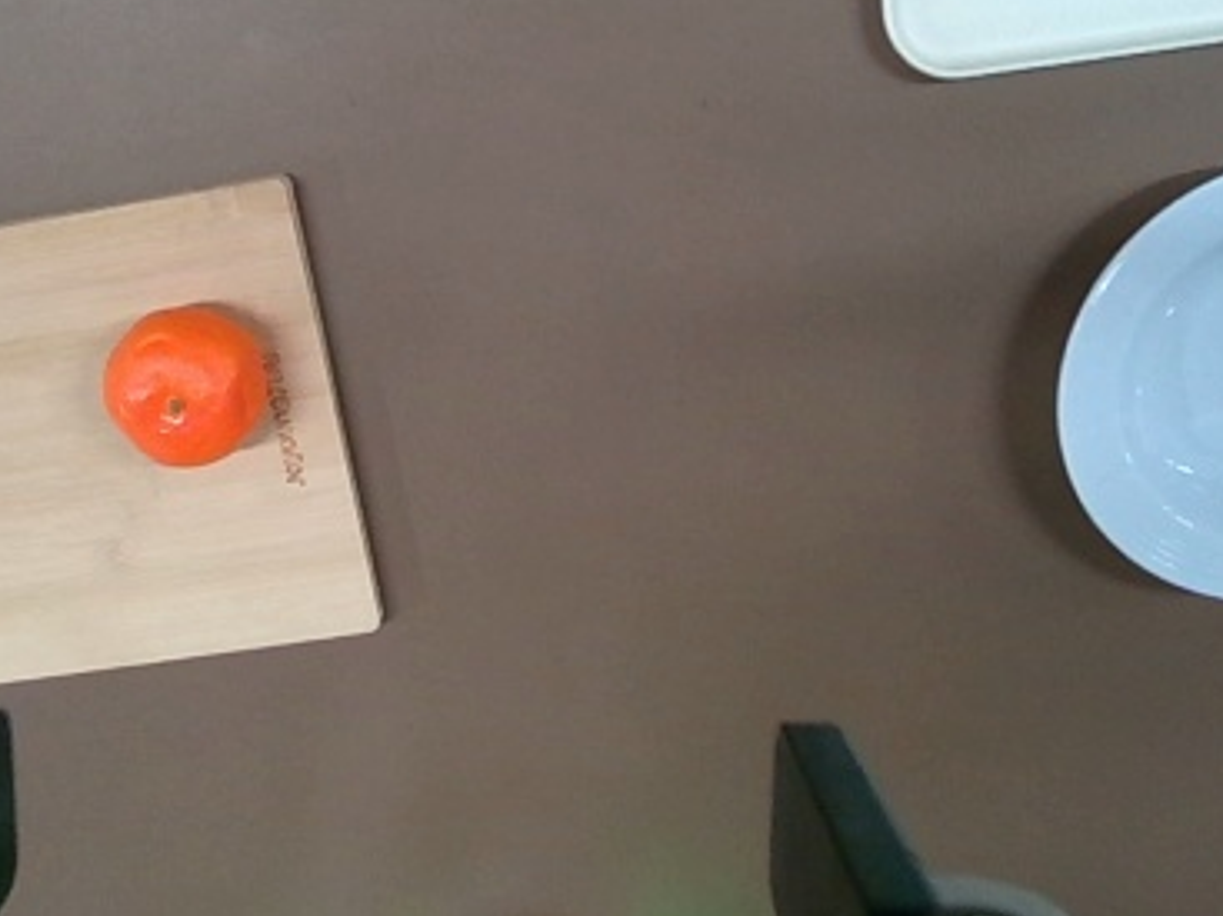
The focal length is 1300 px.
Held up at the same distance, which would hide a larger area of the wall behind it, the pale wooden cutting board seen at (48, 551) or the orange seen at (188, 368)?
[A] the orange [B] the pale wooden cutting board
B
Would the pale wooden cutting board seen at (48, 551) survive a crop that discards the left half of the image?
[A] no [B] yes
A
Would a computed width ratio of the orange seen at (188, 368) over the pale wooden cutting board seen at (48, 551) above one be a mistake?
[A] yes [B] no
A
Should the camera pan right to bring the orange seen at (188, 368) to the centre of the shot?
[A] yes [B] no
B
